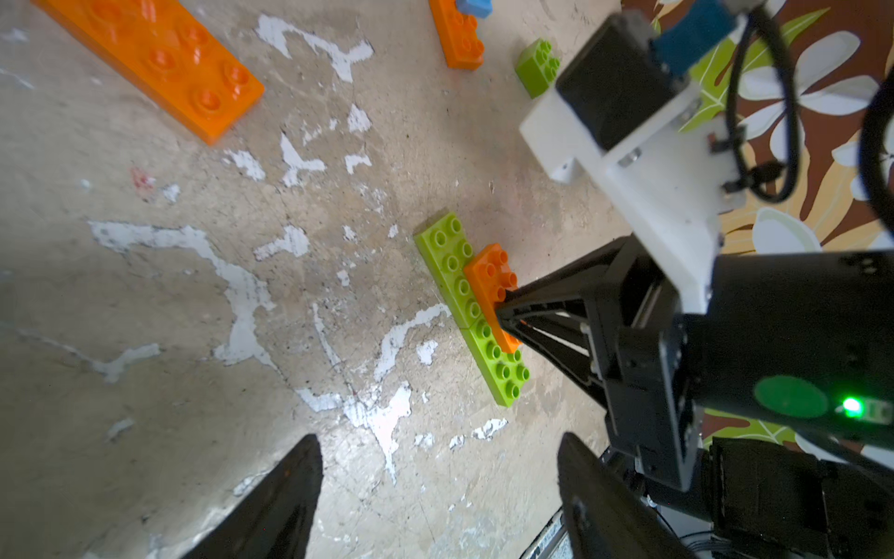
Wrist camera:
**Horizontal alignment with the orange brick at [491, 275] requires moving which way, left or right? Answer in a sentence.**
The side of the gripper that the orange brick at [491, 275] is on is the right.

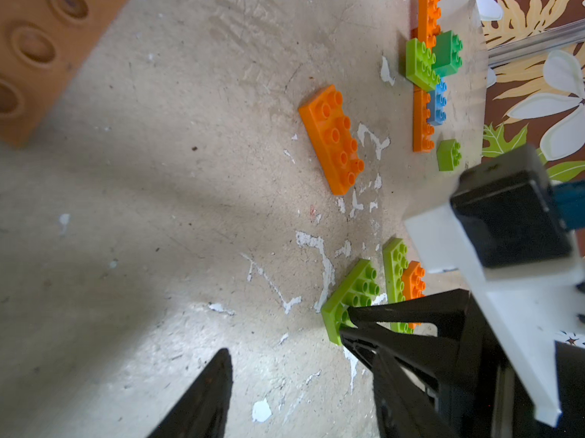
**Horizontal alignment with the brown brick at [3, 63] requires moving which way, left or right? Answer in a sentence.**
The side of the gripper that the brown brick at [3, 63] is on is the left.

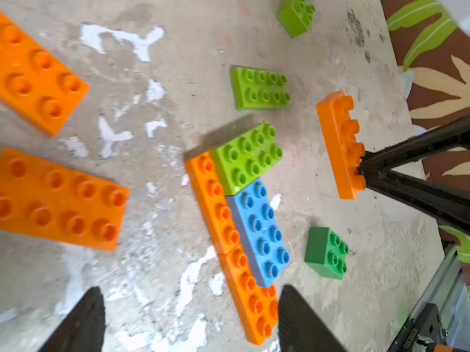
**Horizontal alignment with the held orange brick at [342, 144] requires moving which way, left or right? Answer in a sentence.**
The side of the gripper that the held orange brick at [342, 144] is on is the right.

